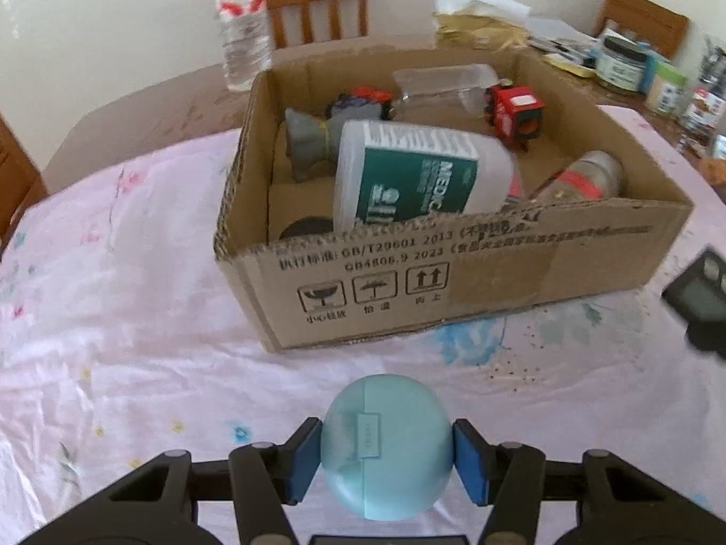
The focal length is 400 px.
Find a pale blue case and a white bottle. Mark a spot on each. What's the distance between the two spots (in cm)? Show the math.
Pale blue case: pixel (388, 447), depth ~ 13.0 cm
White bottle: pixel (420, 171), depth ~ 17.3 cm
Difference in the image plane ~ 11.3 cm
Depth difference = 17.3 - 13.0 = 4.3 cm
Total distance = sqrt(difference in the image plane**2 + depth difference**2) = sqrt(11.3**2 + 4.3**2) = 12.1 cm
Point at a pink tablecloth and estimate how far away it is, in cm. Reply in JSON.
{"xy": [126, 305], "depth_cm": 22.6}
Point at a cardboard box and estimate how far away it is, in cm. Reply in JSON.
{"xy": [447, 273], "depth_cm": 18.0}
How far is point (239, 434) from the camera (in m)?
0.186
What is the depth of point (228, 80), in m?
0.403
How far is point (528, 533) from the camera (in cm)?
6.2
